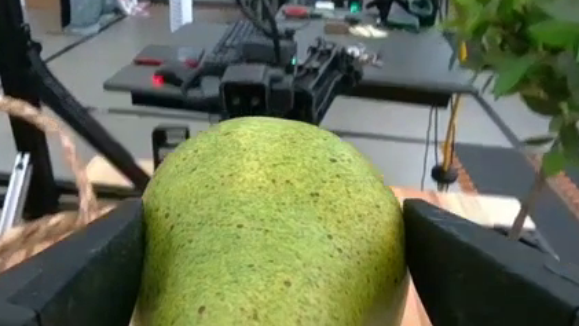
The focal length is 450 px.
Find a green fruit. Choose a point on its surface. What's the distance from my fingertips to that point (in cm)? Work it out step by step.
Where the fingertips would meet: pixel (281, 216), depth ≈ 10.9 cm
Green fruit: pixel (272, 296), depth ≈ 7.9 cm
Ahead = object depth - fingertip depth = 7.9 - 10.9 = -3.0 cm
Right of the fingertips ≈ -0.4 cm
Down from the fingertips ≈ 0.9 cm
Distance = √(ahead² + right² + down²) = √((-3.0)² + (-0.4)² + 0.9²) = 3.2 cm
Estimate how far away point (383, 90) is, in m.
0.883
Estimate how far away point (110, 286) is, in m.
0.082
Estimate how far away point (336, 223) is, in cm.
8.9
